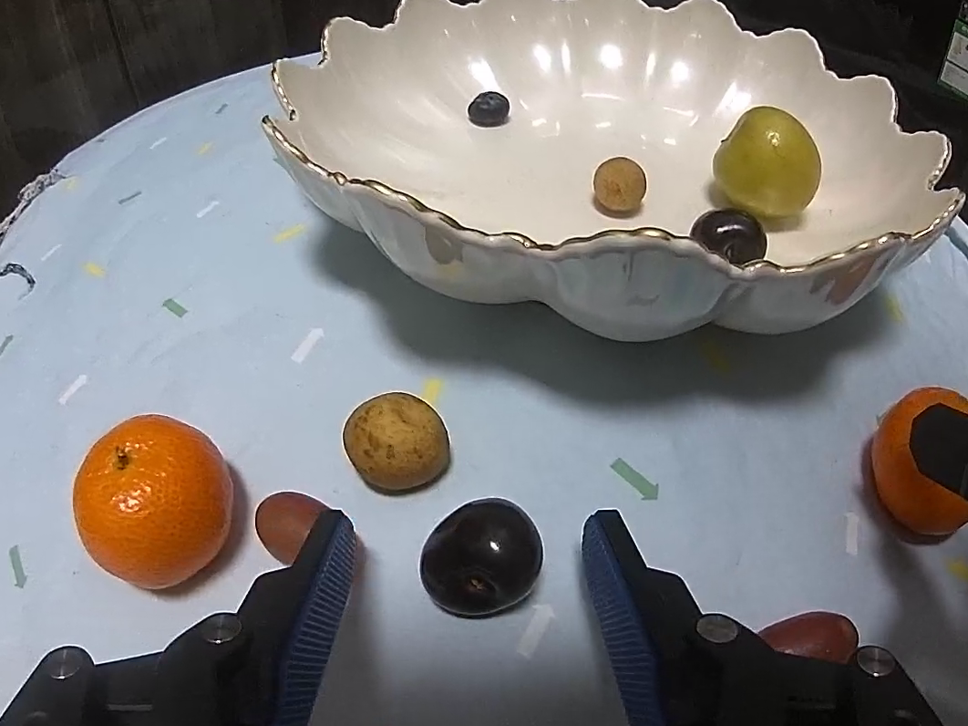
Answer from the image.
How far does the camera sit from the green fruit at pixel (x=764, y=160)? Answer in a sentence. Along the camera's viewing axis, the green fruit at pixel (x=764, y=160) is 18.6 centimeters out.
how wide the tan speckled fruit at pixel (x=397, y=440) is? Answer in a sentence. The estimated width of the tan speckled fruit at pixel (x=397, y=440) is 2.6 centimeters.
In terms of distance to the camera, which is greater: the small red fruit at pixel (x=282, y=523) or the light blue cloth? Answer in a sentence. Seen from the camera, of the small red fruit at pixel (x=282, y=523) and the light blue cloth the further one is the light blue cloth.
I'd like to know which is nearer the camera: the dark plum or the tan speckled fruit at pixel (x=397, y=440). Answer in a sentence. Between the dark plum and the tan speckled fruit at pixel (x=397, y=440), the lens is nearest to the tan speckled fruit.
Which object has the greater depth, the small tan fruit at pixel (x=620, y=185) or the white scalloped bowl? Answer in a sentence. Comparing the small tan fruit at pixel (x=620, y=185) with the white scalloped bowl, the object at greater depth is the small tan fruit.
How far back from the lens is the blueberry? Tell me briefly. The blueberry lies at roughly 26.4 centimeters from the camera.
